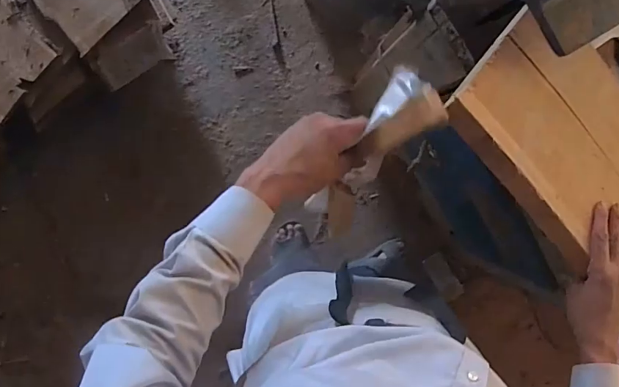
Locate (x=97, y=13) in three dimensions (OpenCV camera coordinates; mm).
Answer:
(-613, -501, 1090)

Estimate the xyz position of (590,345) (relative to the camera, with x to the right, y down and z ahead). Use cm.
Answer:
(32.1, 17.7, 42.6)

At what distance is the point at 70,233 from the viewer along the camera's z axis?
1189 mm

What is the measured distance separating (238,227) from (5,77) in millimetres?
1138

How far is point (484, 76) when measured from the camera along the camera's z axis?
459 mm

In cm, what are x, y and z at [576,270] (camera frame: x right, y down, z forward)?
(31.5, 9.0, 46.3)

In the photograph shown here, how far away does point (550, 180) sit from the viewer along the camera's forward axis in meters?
0.460

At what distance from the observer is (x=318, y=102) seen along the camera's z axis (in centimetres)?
146.7

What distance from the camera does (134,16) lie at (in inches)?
44.50

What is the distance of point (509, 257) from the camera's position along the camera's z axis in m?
0.940

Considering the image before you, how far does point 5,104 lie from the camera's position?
1120 mm

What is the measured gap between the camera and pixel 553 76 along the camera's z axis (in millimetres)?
505

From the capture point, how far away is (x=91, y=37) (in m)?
1.110
